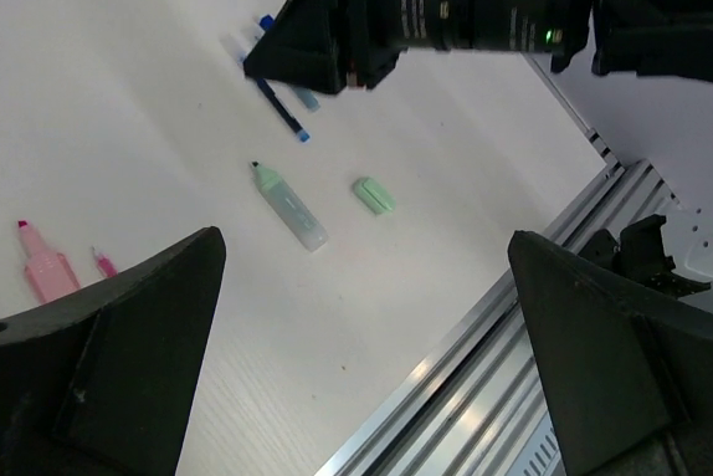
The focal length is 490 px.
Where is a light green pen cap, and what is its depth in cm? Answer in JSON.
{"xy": [369, 190], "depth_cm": 50.2}
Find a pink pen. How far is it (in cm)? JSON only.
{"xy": [49, 274], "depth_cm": 34.9}
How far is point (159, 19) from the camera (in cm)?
48.6
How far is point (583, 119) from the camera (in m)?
0.812
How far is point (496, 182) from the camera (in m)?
0.616
